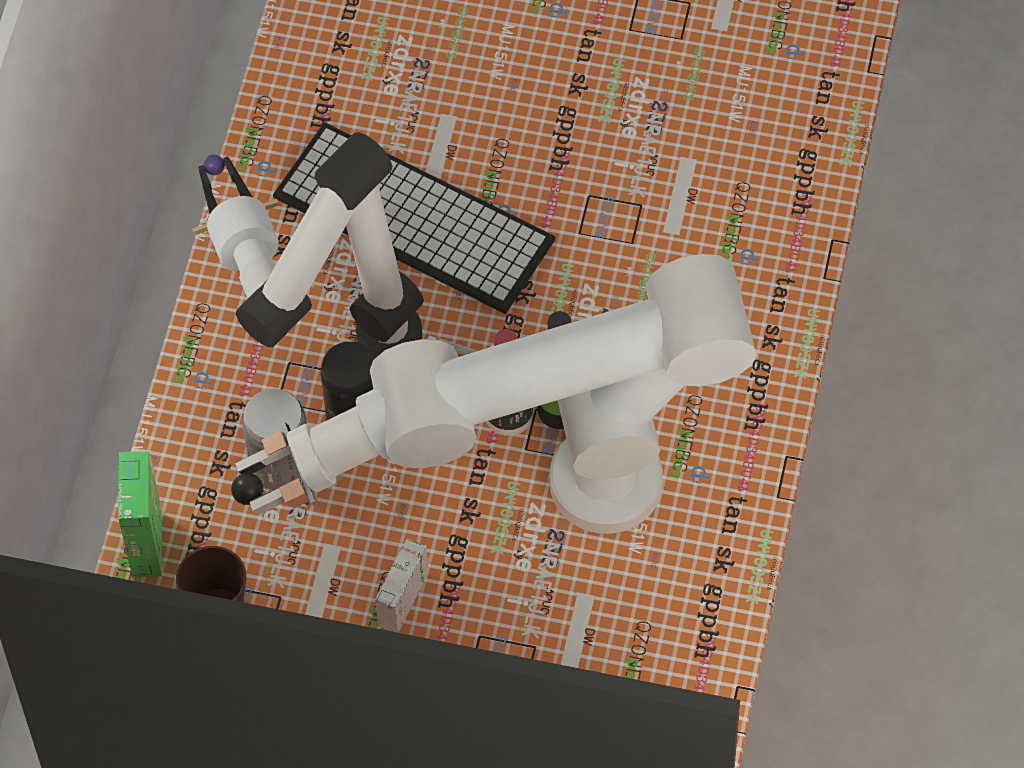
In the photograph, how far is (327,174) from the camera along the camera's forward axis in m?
4.714

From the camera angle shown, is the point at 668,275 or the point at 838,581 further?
the point at 838,581

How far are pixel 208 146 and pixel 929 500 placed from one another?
1281 millimetres

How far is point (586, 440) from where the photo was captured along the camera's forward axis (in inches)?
186.70

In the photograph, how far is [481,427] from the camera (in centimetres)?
501.0

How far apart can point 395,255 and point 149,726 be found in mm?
784

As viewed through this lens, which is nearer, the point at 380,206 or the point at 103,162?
the point at 380,206

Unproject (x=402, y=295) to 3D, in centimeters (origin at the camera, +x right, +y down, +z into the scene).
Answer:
(-14.0, -11.3, 496.4)

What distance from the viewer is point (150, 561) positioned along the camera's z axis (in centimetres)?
487.8

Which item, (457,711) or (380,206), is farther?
(380,206)

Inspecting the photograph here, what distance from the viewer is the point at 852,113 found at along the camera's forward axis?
5226mm

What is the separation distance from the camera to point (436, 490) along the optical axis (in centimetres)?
496.8

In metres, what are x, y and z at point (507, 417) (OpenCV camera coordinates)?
(-0.006, 0.043, 4.960)

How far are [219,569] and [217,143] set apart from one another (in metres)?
1.457

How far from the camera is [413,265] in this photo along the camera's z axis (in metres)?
5.115

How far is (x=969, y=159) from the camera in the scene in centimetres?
614.6

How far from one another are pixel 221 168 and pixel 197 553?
1.749 feet
